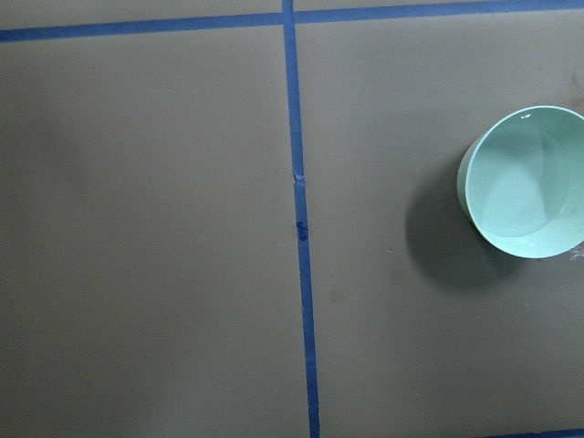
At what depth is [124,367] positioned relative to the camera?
14.94 inches

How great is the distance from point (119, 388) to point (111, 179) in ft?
0.614

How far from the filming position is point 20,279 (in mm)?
368

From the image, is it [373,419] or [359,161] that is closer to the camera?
[359,161]

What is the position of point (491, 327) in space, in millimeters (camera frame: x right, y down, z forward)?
(182, 96, 387)

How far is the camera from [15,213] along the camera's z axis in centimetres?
36.1

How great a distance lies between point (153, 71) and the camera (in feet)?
1.152

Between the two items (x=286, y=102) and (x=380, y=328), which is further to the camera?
(x=380, y=328)

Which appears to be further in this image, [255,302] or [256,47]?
[255,302]

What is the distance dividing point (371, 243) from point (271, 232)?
0.089 m

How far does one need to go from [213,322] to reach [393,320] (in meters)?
0.162

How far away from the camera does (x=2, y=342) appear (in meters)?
0.373

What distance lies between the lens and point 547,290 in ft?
1.262

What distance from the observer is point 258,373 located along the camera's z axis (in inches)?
15.14

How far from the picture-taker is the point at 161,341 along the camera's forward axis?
37.8 centimetres

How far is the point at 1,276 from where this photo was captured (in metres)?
0.367

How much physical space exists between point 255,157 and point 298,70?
0.080 metres

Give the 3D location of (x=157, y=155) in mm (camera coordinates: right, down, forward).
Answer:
(-114, -56, 360)

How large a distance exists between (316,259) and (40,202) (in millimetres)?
241

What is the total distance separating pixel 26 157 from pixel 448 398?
430 millimetres

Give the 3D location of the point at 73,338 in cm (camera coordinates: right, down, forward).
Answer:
(-19.4, 10.4, 37.5)
